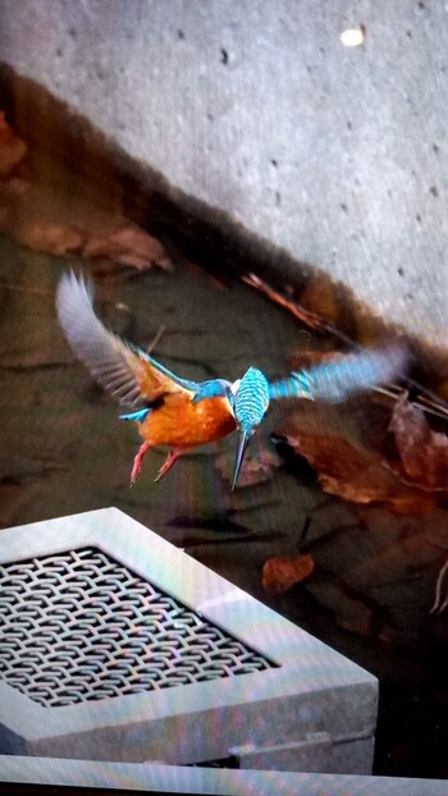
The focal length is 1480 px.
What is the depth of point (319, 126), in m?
0.939
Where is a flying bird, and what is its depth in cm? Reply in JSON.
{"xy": [210, 398], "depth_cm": 94.0}
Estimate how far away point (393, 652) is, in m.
0.943
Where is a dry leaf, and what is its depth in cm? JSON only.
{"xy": [359, 474], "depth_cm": 94.9}
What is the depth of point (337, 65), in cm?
93.3
